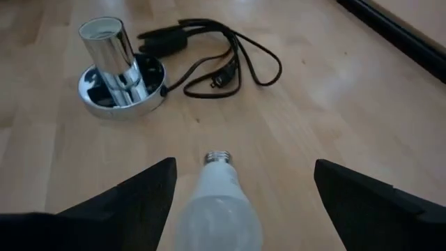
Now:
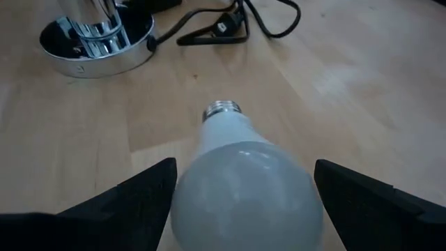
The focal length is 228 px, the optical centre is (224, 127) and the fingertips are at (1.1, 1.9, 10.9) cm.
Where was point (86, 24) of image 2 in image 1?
[111, 74]
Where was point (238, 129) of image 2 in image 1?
[225, 181]
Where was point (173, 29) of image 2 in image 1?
[180, 80]
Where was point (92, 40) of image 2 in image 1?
[117, 89]
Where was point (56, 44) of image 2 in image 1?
[91, 94]
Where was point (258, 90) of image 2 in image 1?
[246, 135]
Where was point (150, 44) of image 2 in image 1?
[163, 91]
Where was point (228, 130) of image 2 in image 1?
[217, 181]
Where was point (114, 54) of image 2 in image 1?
[136, 103]
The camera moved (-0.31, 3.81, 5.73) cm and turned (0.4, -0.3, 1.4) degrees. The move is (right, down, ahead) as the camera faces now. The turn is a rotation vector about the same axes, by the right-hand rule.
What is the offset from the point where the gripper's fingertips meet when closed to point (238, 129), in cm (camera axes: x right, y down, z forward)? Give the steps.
Same point in image 1: (225, 181)
Lens distortion: small
Corrected for the turn = (225, 181) rotated by (-0.4, 0.3, -1.4) degrees = (228, 183)
Parallax in y = 183 - 129 = 54 px
Pixels from centre = 183 - 127 = 56 px
Depth = (focal length * move down - pixels from centre * move ahead) / parallax = (228 * 3.81 - 56 * 5.73) / 54 = (868.68 - 320.88) / 54 = 547.8 / 54 = 10.1 cm
Right of the camera = (x - centre x) * depth / focal length = (238 - 224) * 10.1 / 228 = 0.6 cm
Down from the camera = (y - centre y) * depth / focal length = (129 - 127) * 10.1 / 228 = 0.1 cm
From the fingertips = (right, down, depth) - fingertips = (0.6, 0.1, 10.1) - (1.1, 1.9, 10.9) = (-0.5, -1.8, -0.8) cm
Would closing now pinch that exact spot? no
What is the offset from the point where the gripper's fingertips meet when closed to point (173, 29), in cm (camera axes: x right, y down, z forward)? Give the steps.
Same point in image 1: (180, 80)
Lens distortion: small
Corrected for the turn = (180, 80) rotated by (-0.4, 0.3, -1.4) degrees = (180, 83)
Parallax in y = 83 - 29 = 54 px
Pixels from centre = 83 - 127 = -44 px
Depth = (focal length * move down - pixels from centre * move ahead) / parallax = (228 * 3.81 - (-44) * 5.73) / 54 = (868.68 - (-252.12)) / 54 = 1120.8 / 54 = 20.8 cm
Right of the camera = (x - centre x) * depth / focal length = (173 - 224) * 20.8 / 228 = -4.7 cm
Down from the camera = (y - centre y) * depth / focal length = (29 - 127) * 20.8 / 228 = -8.9 cm
From the fingertips = (right, down, depth) - fingertips = (-4.7, -8.9, 20.8) - (1.1, 1.9, 10.9) = (-5.8, -10.8, 9.9) cm
Would closing now pinch that exact spot? no
